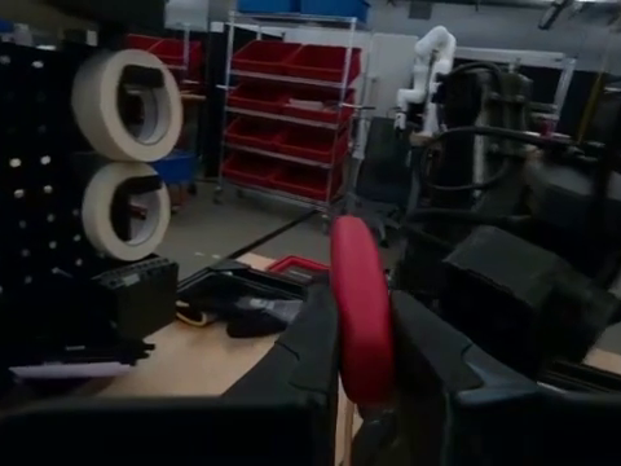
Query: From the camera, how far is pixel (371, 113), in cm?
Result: Approx. 357.2 centimetres
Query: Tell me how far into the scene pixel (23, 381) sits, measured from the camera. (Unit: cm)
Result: Approx. 33.5 centimetres
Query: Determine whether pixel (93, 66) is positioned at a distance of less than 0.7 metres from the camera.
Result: Yes
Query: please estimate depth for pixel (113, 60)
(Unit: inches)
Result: Approx. 16.0 inches
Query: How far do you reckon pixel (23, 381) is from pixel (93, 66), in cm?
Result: Approx. 28.9 centimetres
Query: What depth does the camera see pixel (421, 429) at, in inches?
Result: Approx. 2.8 inches
